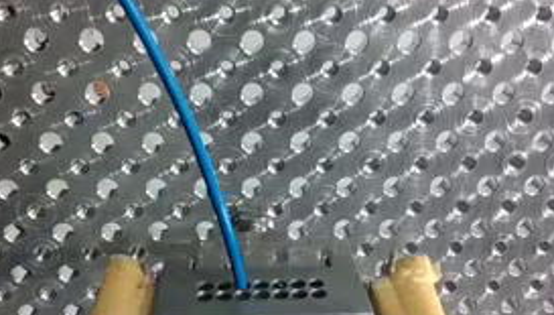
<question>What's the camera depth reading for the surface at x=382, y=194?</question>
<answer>I'd say 25.7 centimeters.</answer>
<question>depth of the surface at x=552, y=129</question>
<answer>Approximately 25.3 centimeters.</answer>
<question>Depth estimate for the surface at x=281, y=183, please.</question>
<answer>Depth: 25.2 centimeters.</answer>
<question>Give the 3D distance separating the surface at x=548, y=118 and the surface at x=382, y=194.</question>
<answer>approx 7.2 centimeters</answer>
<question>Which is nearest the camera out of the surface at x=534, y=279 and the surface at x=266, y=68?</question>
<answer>The surface at x=266, y=68 is closer.</answer>
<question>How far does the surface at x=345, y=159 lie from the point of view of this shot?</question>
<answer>Estimated at 25.0 centimeters.</answer>
